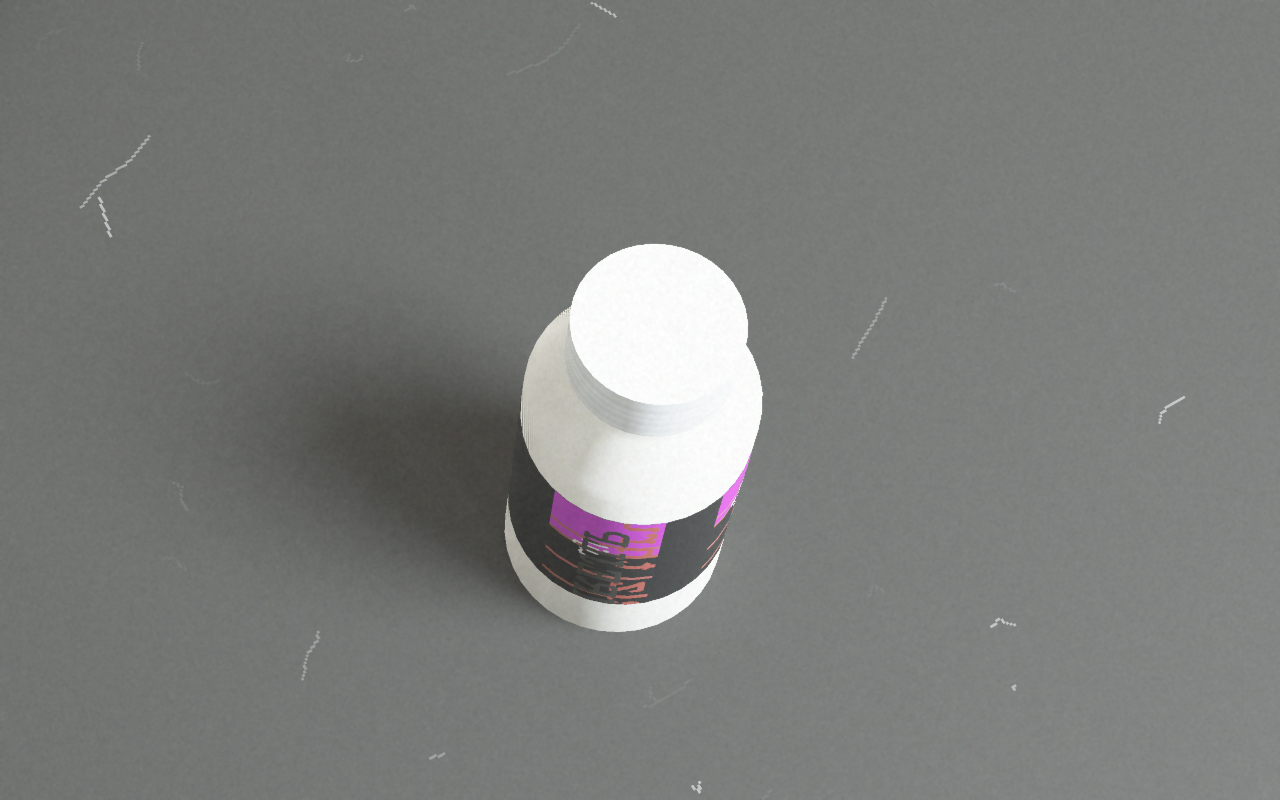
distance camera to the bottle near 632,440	51.2 cm.
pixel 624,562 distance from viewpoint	54.7 cm.
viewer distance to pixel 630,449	51.4 cm.
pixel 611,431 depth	51.2 cm.
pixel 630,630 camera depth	58.0 cm.
